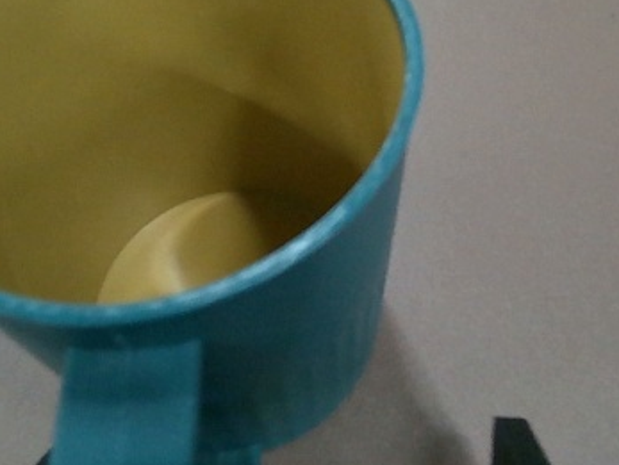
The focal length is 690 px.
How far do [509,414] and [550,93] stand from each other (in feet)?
0.35

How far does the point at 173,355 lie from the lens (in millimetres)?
88

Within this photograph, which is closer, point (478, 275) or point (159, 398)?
point (159, 398)

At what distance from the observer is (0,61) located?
0.12 m

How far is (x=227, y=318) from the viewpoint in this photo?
87mm

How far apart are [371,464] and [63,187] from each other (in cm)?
9.5

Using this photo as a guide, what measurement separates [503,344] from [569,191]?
0.05 meters

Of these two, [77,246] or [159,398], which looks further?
[77,246]

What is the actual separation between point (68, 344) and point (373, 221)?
4.3cm

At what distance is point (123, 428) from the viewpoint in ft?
0.28

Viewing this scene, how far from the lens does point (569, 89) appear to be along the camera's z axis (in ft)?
0.72

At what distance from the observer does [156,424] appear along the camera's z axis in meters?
0.09

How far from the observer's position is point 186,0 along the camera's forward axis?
137mm

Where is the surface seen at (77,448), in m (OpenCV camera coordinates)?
(-0.028, 0.026, 0.086)

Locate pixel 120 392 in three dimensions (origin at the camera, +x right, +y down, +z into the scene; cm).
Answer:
(-2.3, 2.0, 8.7)

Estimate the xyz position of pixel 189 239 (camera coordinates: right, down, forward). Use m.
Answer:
(-0.033, 0.002, 0.196)

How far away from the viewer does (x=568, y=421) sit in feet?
0.55

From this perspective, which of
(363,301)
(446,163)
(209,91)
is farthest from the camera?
(446,163)

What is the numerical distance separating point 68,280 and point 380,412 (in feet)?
0.27

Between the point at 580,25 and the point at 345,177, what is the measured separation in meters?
0.12

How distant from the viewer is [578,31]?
0.760 ft

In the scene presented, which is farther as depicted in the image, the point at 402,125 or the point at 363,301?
the point at 363,301

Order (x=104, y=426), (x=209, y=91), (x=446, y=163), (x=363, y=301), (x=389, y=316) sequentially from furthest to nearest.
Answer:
(x=446, y=163) > (x=389, y=316) > (x=209, y=91) > (x=363, y=301) > (x=104, y=426)
